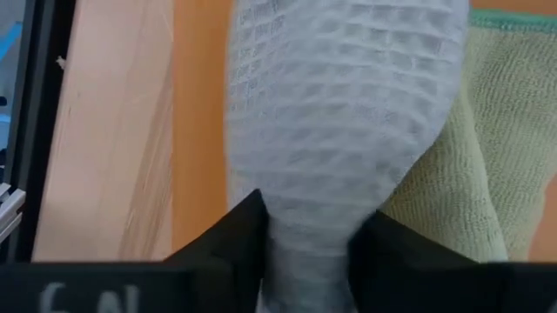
Are you pointing at the orange-brown basket at <196, 130> closely enough that the miss is under 4.5 centimetres? Format: JSON Answer: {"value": false}
State the lateral offset of the pale green towel at <487, 149> with respect to the gripper tips. (in cm) Format: JSON Positive means right. Answer: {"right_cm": 9.5}
Which direction, up or down in its own view, must the hand go to point right at the pale grey towel at <338, 113>? Format: JSON Answer: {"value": "up"}
How far should the end effector advance along its axis to be level with the orange-brown basket at <196, 130>? (in cm) Format: JSON Answer: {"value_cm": 6.8}
sideways move needed to align with the pale grey towel at <338, 113>? (in cm) Format: JSON Count right as positive. Answer: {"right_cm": 0.6}
Along the approach vector, what's the offset from the TCP to the pale green towel at <487, 149>? (in cm) Format: JSON Answer: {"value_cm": 3.8}
Estimate the vertical offset, in the gripper frame, from the end-effector axis to the pale green towel at <487, 149>. (in cm) Format: JSON Use signs: + is down. Answer: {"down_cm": -1.0}
